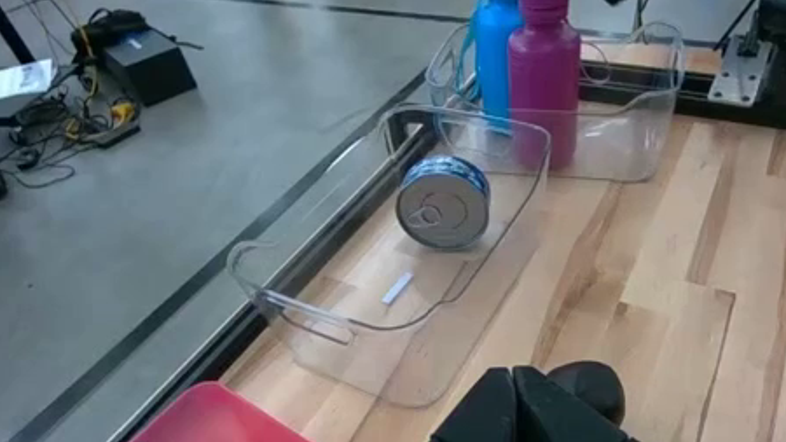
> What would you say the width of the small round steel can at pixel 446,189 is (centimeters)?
8.2
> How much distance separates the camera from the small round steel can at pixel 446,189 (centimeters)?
49.8
